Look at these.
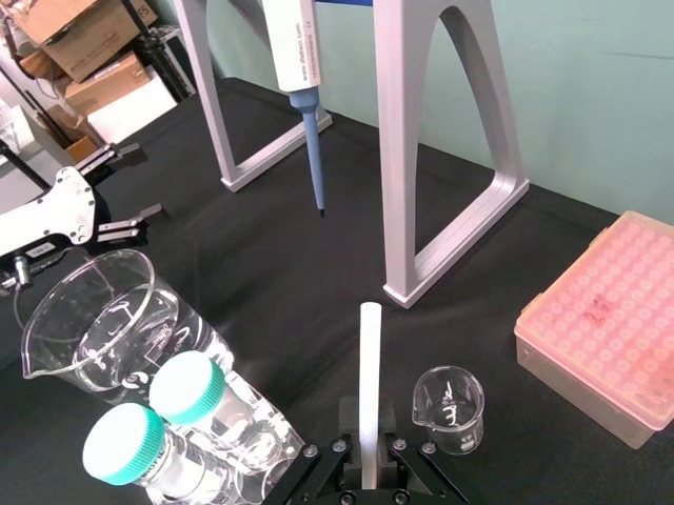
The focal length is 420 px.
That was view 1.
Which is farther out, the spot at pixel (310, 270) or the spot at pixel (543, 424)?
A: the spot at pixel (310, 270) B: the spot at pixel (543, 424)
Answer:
A
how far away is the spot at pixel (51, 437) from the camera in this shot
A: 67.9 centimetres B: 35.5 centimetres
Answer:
B
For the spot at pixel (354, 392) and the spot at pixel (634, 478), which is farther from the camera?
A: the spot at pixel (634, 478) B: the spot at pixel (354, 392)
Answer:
B
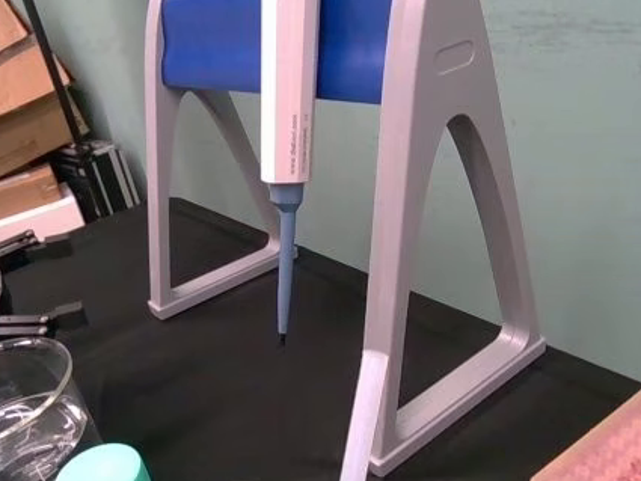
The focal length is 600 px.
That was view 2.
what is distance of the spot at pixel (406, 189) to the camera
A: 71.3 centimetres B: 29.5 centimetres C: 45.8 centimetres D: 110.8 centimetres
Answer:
B
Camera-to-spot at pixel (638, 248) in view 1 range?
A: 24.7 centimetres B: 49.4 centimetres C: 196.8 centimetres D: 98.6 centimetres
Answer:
A
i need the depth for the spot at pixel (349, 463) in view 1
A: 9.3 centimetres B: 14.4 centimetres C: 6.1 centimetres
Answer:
B
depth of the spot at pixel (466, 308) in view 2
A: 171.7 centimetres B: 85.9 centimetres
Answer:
B
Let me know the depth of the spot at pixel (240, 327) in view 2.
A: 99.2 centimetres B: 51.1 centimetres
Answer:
B
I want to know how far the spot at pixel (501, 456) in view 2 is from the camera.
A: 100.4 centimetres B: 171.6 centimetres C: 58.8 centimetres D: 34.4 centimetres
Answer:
D
